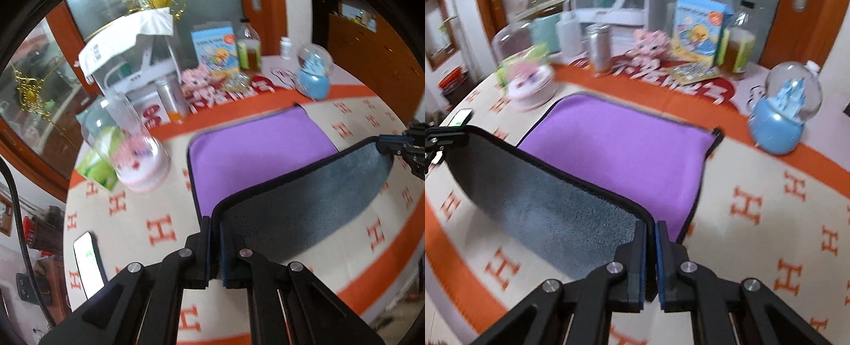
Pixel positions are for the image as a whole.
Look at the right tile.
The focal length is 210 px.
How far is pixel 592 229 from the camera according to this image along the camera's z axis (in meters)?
0.133

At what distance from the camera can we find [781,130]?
0.834 ft

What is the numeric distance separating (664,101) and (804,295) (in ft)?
1.288

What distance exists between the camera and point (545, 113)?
334mm

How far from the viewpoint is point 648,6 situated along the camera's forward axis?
1.259ft

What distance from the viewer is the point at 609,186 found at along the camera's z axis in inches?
10.41

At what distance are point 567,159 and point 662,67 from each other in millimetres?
307

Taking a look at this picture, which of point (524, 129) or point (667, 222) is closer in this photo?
point (667, 222)

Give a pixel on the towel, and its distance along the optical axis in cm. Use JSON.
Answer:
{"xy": [622, 146], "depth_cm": 29.7}

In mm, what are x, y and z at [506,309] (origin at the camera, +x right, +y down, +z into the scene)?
(-167, 169, 176)

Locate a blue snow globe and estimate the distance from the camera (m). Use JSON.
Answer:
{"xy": [783, 109], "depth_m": 0.245}

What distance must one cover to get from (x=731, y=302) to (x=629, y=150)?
0.251 m

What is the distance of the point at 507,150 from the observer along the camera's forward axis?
17.2cm

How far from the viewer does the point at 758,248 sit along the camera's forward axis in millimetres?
217

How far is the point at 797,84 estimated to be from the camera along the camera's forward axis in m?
0.215

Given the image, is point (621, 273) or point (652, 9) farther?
point (652, 9)

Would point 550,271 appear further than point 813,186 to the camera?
No

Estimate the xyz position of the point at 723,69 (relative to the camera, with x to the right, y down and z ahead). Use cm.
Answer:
(19.7, -24.1, 40.7)

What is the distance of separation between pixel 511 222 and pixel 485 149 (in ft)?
0.279
